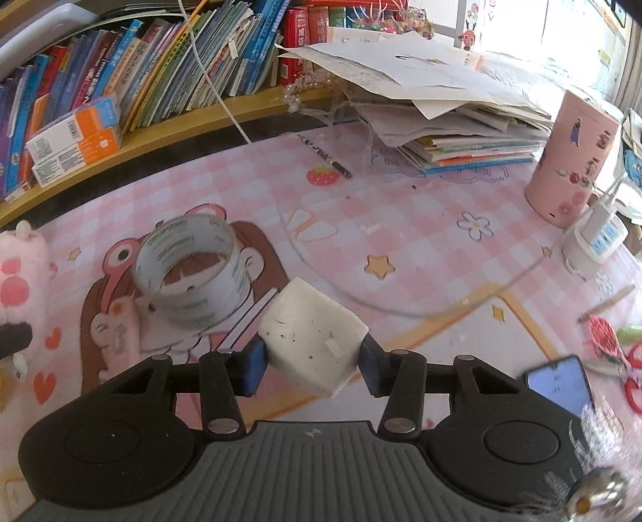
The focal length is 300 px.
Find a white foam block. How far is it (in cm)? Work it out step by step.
Location: (313, 337)
Edges: (267, 311), (355, 369)
Apparent size = sqrt((355 - 267)^2 + (369 - 311)^2) = 105 px
True size ≈ 4.9 cm
Distance from the camera = focal length * true size / apparent size = 300 * 4.9 / 105 = 14.0 cm
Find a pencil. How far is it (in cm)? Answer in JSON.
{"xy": [333, 164], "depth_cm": 34.0}
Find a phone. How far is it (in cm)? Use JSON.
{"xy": [545, 378], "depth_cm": 16.2}
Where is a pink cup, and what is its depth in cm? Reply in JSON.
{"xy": [558, 191], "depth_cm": 25.5}
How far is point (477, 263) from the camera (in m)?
0.25
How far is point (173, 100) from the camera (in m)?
0.36
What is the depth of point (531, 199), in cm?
30.0
